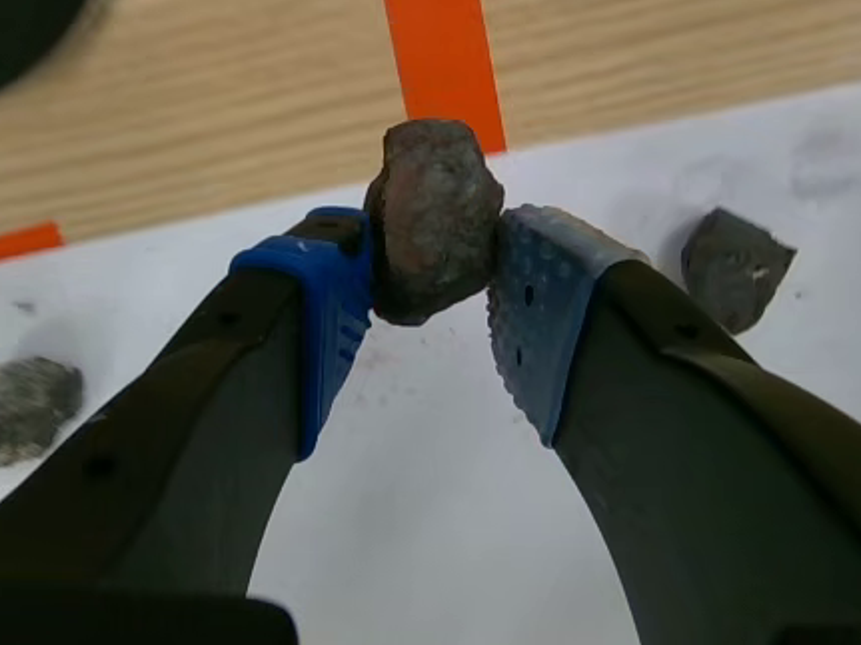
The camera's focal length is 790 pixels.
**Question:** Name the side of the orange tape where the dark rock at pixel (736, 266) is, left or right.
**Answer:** Right

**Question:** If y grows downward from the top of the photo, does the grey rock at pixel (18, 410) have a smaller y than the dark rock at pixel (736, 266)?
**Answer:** No

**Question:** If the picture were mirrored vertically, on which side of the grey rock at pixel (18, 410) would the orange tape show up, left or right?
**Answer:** Right

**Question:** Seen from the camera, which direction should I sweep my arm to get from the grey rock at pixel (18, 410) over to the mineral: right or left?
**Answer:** Right

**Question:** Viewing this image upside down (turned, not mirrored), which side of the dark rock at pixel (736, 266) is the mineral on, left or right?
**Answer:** Right

